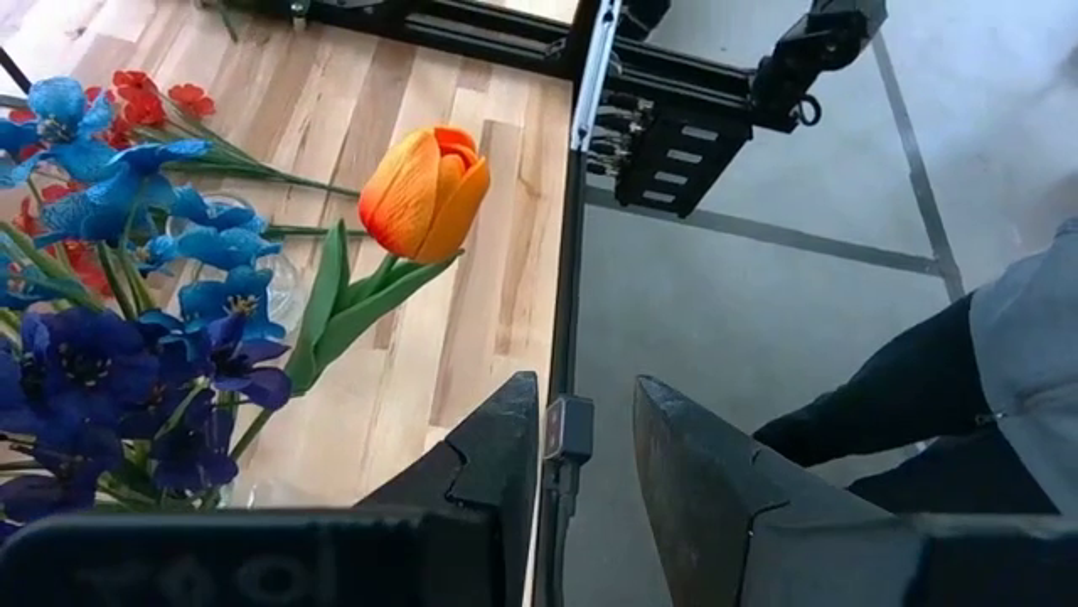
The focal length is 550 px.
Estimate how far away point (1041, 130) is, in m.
2.400
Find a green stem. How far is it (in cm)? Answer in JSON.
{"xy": [103, 247], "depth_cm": 18.0}
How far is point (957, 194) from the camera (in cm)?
208.6
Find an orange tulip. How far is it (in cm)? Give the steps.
Pixel: (428, 186)
Opposite edges: (390, 252), (465, 134)
Span in pixels = √((465 − 390)² + (252 − 134)²) = 140 px
Physical span ≈ 4.2 cm
Depth = focal length × physical span / span in pixels = 550 × 4.2 / 140 = 16.5 cm
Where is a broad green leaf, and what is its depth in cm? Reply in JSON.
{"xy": [349, 321], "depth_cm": 19.7}
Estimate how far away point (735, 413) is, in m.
1.473
